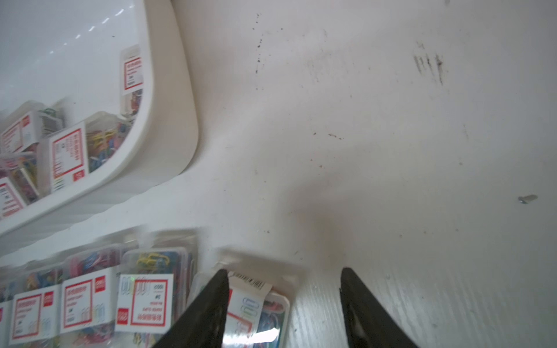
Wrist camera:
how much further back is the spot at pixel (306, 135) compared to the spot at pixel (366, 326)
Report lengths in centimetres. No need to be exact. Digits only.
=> 9
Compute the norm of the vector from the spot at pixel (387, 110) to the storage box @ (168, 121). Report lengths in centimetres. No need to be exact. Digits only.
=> 17
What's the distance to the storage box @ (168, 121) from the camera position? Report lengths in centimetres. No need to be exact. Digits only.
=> 14
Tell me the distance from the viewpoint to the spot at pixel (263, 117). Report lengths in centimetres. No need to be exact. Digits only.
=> 18
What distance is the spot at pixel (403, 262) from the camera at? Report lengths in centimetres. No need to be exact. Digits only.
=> 13
